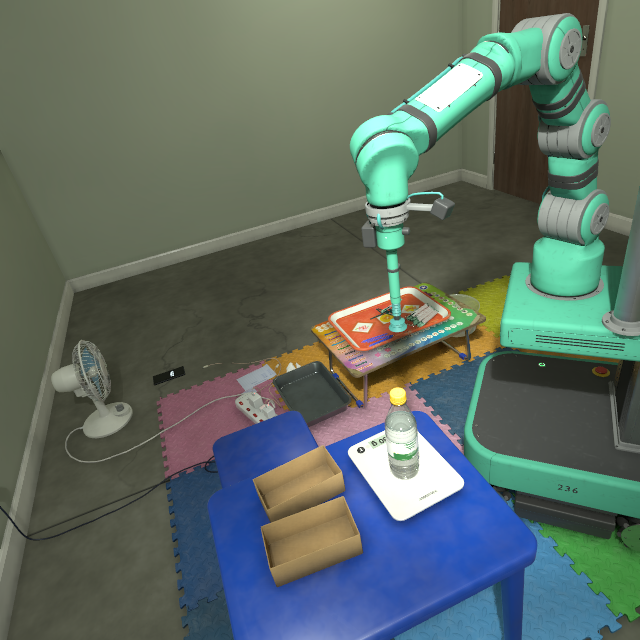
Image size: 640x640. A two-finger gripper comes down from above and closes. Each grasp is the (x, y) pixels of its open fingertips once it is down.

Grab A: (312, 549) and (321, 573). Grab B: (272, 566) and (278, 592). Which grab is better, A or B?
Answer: A

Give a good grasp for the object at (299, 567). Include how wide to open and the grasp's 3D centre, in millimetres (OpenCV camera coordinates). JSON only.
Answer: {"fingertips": [[314, 549], [321, 572]], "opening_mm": 48, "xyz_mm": [-4, 437, 847]}

